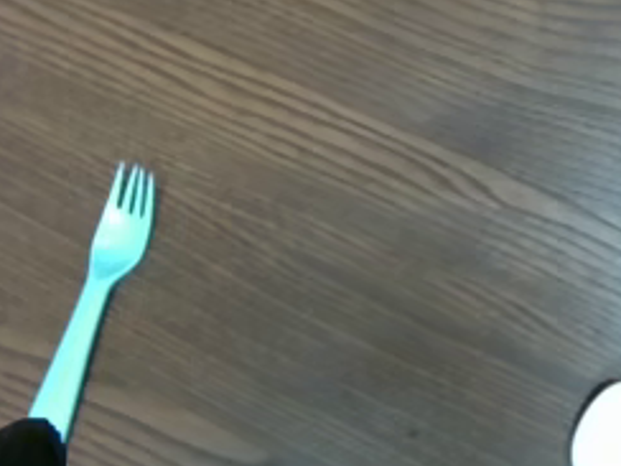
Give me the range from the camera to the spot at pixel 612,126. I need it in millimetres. About 360 mm
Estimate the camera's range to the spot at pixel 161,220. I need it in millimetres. About 419 mm
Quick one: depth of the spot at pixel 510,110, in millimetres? About 373 mm
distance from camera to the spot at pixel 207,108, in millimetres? About 415 mm
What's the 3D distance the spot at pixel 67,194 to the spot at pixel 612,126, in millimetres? About 264 mm
